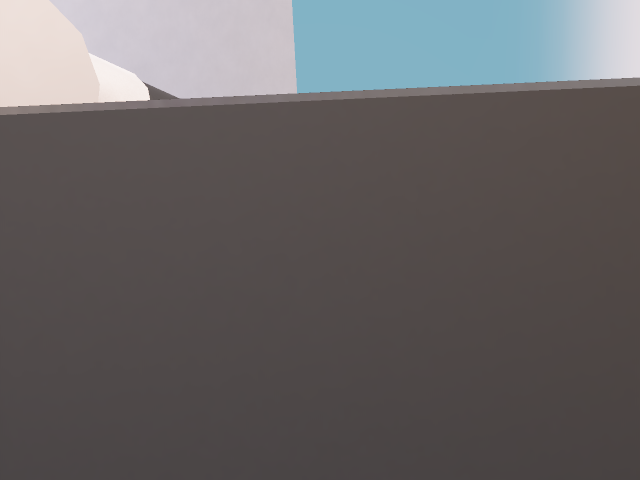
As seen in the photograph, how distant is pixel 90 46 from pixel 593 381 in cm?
478.3

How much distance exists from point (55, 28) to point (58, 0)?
14.918 feet

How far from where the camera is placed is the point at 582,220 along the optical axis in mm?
257

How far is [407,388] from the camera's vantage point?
27.3 cm

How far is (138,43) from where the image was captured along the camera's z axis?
5009mm

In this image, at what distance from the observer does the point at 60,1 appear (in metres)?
4.551

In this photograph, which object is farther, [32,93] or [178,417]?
[32,93]

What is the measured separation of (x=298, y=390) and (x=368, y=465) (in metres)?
0.034

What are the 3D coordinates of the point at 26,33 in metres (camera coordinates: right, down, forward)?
(-0.106, -0.075, 0.319)

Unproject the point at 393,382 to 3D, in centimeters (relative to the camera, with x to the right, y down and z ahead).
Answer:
(2.3, 4.4, 27.3)

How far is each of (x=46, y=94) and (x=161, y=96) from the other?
0.271ft

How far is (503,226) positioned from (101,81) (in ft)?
0.639

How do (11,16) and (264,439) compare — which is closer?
(264,439)

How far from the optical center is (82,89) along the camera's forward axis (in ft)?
1.091

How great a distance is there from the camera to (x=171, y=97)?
16.21 inches

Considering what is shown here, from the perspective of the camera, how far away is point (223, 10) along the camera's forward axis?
18.165 ft

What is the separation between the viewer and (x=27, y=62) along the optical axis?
321mm

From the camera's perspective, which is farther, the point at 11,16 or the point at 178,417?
the point at 11,16

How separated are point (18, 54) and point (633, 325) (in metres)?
0.230

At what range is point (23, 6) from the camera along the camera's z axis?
316mm

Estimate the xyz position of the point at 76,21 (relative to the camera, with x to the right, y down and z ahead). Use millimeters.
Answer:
(-1281, -1150, 4647)
